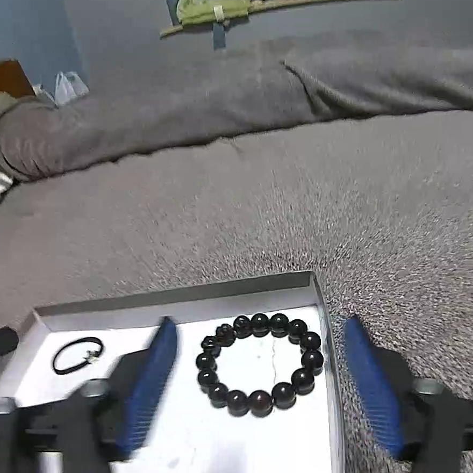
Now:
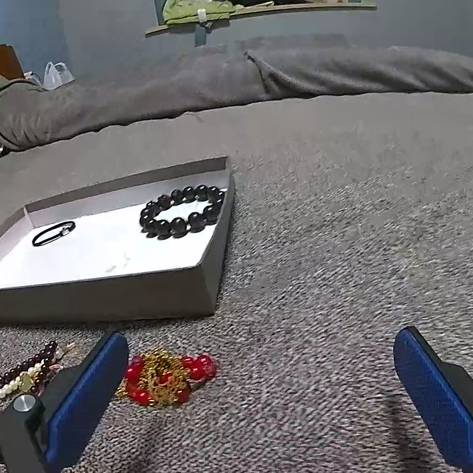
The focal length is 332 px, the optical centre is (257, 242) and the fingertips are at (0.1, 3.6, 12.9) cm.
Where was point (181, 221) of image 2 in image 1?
[263, 396]
